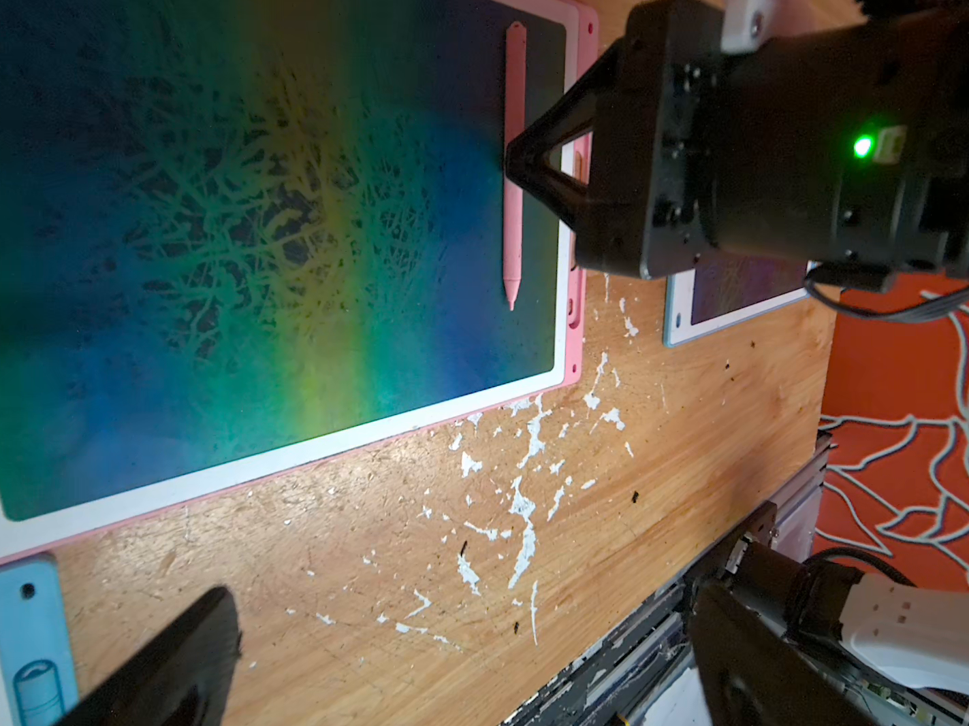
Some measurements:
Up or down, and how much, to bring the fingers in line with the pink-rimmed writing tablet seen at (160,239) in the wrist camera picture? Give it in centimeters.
up: 5.3 centimetres
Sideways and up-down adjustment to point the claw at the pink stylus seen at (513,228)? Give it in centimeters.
right: 2.5 centimetres, then up: 3.6 centimetres
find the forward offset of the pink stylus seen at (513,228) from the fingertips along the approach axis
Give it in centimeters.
around 17.0 centimetres
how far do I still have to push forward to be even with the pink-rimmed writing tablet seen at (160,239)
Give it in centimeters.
around 8.2 centimetres
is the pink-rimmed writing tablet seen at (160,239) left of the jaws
yes
